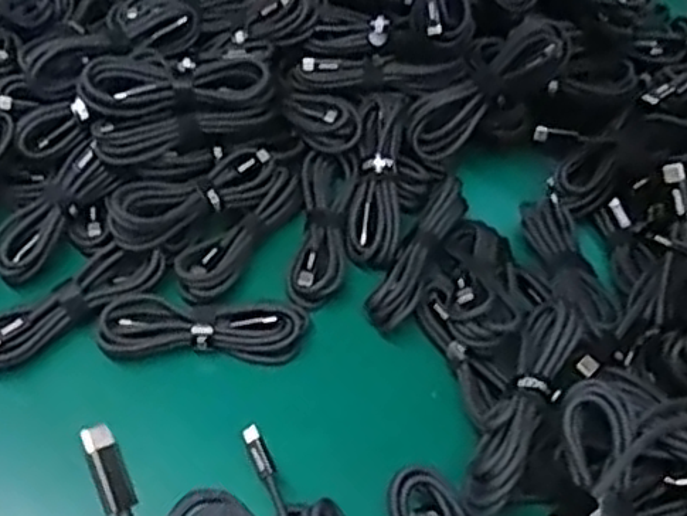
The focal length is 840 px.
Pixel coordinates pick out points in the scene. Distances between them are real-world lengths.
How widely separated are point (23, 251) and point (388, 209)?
8.63 inches

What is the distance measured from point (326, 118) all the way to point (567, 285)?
0.584 ft

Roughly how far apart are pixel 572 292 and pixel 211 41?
0.283 m

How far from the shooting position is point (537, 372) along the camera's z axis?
40.8 centimetres

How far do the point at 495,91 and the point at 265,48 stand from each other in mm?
149

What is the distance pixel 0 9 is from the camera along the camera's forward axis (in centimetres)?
60.6

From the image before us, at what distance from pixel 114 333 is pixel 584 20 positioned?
357 millimetres

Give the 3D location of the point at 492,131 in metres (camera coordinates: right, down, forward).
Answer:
(0.095, -0.081, 0.545)

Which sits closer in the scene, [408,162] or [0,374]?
[0,374]

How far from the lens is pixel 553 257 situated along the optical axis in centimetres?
47.8

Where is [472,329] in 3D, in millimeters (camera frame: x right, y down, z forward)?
(65, 36, 429)

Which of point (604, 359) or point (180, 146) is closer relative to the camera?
point (604, 359)

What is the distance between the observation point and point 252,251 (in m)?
0.506

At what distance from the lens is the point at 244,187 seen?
0.508 m

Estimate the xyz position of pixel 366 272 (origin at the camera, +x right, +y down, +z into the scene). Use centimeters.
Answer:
(1.3, 0.9, 49.7)

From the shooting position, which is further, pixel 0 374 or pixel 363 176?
pixel 363 176

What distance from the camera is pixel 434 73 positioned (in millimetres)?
539

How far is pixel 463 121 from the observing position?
20.96 inches

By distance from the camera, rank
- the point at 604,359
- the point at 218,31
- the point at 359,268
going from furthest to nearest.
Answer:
the point at 218,31 → the point at 359,268 → the point at 604,359

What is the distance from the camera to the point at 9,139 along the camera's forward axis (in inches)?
19.86

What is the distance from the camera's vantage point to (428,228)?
0.496m

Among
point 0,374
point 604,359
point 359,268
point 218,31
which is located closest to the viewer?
point 604,359

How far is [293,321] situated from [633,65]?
27.6 cm
